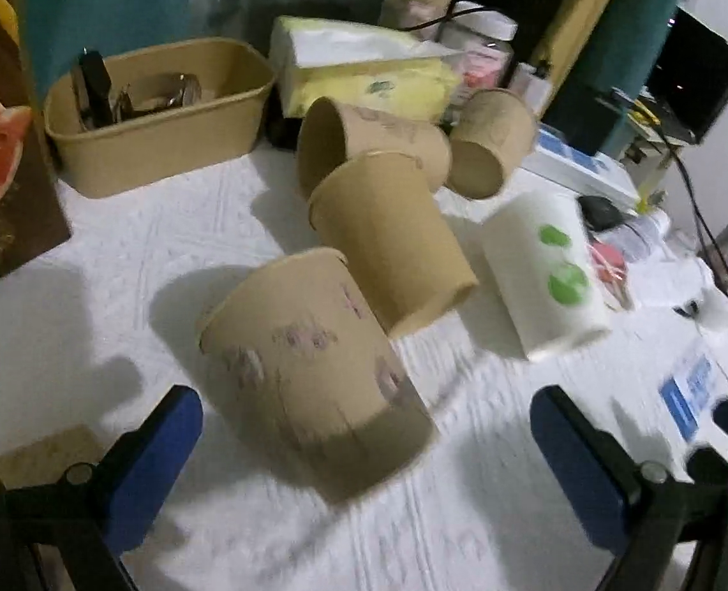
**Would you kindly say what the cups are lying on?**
On a white-covered table

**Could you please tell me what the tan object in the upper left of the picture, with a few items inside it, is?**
It is an open tan container with rounded corners.

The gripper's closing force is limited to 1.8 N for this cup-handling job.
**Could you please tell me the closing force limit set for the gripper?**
The gripper's closing force limit is 1.8 N.

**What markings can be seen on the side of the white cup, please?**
The white cup has green rounded markings on its side.

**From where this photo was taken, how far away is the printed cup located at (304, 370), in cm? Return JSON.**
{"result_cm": 12.5}

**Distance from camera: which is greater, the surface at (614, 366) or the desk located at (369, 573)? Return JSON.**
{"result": "surface at (614, 366)"}

